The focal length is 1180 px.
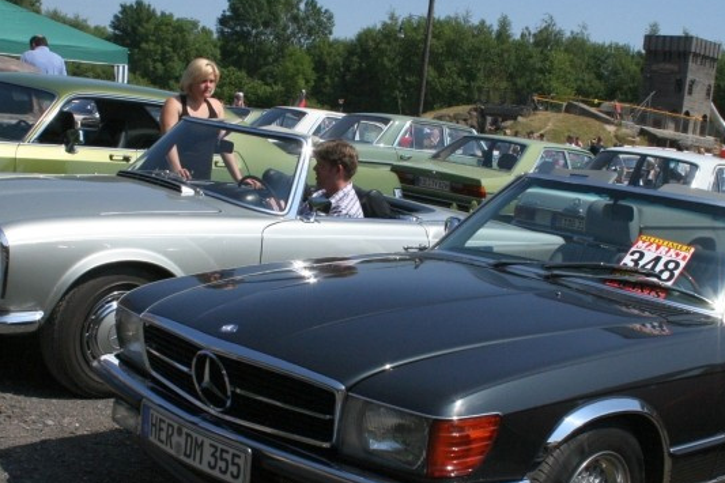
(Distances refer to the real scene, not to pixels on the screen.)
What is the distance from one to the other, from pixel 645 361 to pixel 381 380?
1.08 m

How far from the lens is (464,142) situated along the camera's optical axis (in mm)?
15501

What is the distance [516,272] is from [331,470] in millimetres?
1686

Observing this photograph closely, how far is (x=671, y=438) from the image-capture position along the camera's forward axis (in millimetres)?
4380

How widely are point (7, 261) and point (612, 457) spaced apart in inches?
122

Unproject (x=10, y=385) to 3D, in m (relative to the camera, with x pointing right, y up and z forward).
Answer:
(-1.87, -0.77, 6.22)

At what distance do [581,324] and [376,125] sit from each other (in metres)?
15.5

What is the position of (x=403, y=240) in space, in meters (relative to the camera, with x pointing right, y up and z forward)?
(0.25, 0.01, 7.14)

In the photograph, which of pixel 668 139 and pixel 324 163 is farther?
pixel 668 139

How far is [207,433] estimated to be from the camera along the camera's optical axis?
13.4ft

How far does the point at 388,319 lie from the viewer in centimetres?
426

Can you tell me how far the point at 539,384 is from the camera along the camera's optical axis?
387 cm

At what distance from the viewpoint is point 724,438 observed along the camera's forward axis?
4676 mm

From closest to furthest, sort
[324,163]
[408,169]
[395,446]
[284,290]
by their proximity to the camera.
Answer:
[395,446] → [284,290] → [324,163] → [408,169]

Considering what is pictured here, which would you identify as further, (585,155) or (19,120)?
(585,155)

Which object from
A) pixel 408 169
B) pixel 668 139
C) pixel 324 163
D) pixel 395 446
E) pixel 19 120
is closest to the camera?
pixel 395 446

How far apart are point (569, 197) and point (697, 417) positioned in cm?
139

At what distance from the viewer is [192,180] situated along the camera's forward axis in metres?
7.09

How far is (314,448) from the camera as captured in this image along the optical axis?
12.7 ft

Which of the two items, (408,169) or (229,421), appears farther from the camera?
(408,169)

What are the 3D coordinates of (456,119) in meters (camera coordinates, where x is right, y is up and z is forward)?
(4.11, 5.35, 51.89)

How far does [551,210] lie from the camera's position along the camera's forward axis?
5.56 metres

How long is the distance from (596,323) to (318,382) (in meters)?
1.20
